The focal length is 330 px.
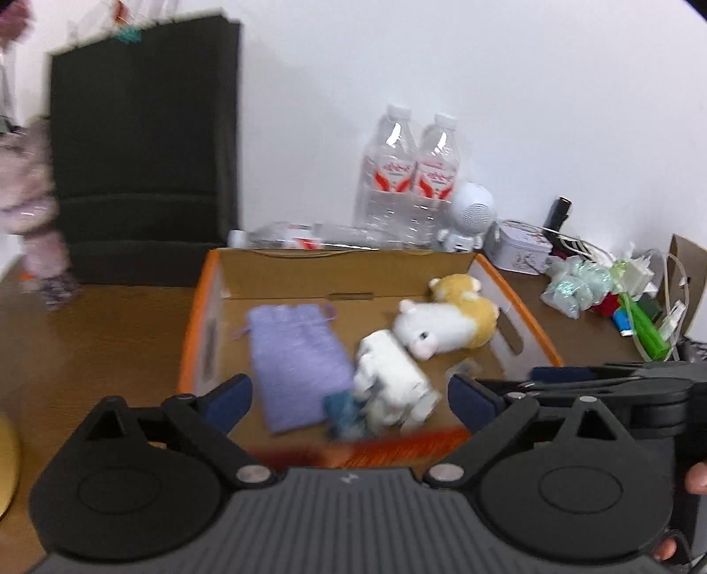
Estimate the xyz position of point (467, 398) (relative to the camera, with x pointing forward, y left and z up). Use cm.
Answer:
(12.4, -4.6, -4.1)

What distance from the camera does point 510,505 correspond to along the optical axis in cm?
4.6

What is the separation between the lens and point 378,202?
446 mm

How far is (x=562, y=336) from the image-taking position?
41.3cm

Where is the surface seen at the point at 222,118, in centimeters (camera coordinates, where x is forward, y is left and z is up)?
(29.7, 13.9, 19.0)

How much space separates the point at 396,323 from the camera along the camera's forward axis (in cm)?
34.3

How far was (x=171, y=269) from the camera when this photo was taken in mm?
374

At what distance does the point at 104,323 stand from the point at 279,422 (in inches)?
10.06

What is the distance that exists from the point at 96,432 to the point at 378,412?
0.232 metres

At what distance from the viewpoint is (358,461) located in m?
0.220

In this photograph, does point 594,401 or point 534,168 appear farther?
point 534,168

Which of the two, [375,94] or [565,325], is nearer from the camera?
[375,94]

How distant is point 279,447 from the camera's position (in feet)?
0.815

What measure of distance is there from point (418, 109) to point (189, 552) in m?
0.500

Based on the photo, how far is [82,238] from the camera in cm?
32.6

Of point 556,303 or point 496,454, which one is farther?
point 556,303

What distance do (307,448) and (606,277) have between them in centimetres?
55.3

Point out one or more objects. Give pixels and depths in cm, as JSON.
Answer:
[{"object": "orange-rimmed cardboard box", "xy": [518, 307], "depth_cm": 33.4}, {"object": "black bag", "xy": [142, 146], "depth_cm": 28.0}, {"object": "purple knit pouch", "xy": [292, 358], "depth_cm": 31.4}]
